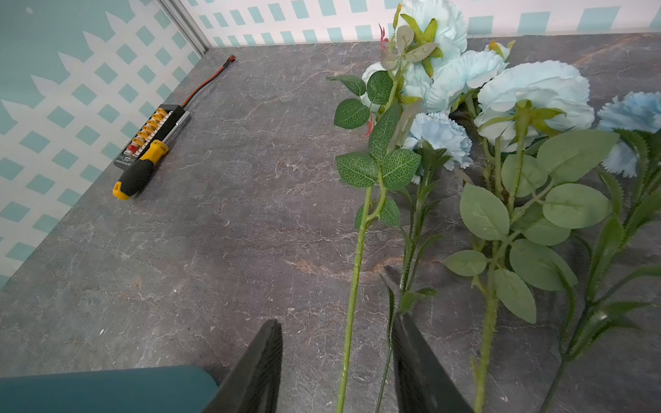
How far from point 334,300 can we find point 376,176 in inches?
4.41

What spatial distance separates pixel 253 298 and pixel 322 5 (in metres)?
0.451

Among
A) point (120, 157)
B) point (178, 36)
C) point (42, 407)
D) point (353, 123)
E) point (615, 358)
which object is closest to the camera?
point (42, 407)

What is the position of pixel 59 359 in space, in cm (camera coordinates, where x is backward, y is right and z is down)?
(-32.7, -33.1, 17.4)

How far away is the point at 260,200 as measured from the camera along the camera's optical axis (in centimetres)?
32.9

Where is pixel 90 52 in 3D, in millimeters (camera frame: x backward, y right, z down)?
(-518, -495, -296)

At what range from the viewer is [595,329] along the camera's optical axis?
0.517 ft

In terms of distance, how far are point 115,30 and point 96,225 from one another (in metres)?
0.404

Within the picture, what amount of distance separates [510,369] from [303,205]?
0.729 ft

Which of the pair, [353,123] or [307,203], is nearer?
[353,123]

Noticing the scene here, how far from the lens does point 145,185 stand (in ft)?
1.444

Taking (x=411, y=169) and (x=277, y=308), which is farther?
(x=277, y=308)

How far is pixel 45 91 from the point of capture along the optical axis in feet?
1.587

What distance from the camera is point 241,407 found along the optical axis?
0.057 meters

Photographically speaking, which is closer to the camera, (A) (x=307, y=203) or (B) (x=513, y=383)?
(B) (x=513, y=383)

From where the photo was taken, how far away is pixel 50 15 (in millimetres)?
462

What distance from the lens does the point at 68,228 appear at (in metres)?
0.466

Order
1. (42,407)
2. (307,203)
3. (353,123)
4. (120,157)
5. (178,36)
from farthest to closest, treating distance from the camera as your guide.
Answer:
(178,36) > (120,157) > (307,203) > (353,123) > (42,407)

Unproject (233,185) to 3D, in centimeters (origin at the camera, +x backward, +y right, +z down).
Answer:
(-36.1, -13.6, -2.8)

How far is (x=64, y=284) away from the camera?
394mm

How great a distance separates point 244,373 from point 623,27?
1.567ft

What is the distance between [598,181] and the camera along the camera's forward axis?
206mm

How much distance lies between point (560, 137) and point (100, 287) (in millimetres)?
538
